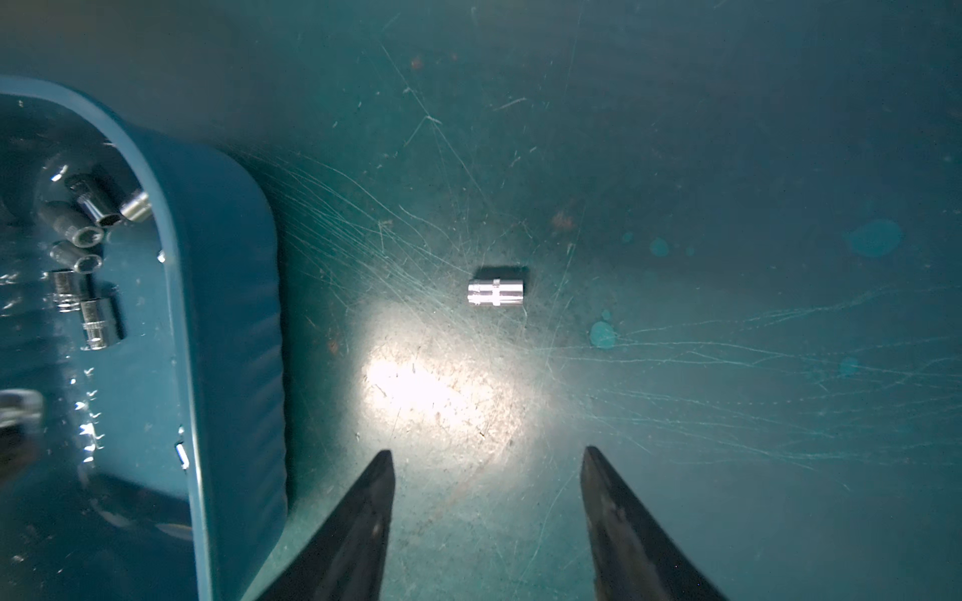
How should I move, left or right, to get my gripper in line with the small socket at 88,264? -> left
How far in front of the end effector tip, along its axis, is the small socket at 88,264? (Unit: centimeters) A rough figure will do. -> 11 centimeters
